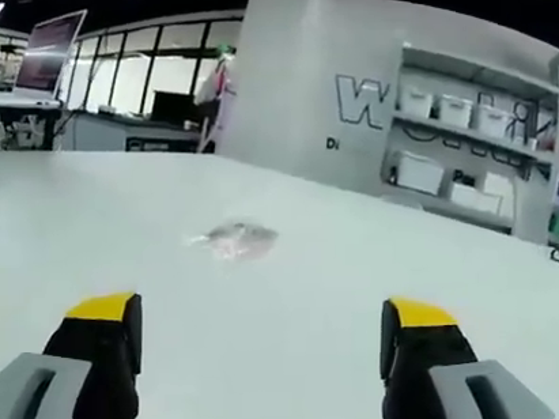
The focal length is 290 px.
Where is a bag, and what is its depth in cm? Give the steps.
Pixel: (234, 238)
Edges: (191, 240), (275, 240)
Span in the image = 275 − 191 = 84 px
Actual span ≈ 11.5 cm
Depth = focal length × actual span / span in the image = 290 × 11.5 / 84 = 39.7 cm
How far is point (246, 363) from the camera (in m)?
0.165
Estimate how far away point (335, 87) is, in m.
2.693
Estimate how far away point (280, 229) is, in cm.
46.9
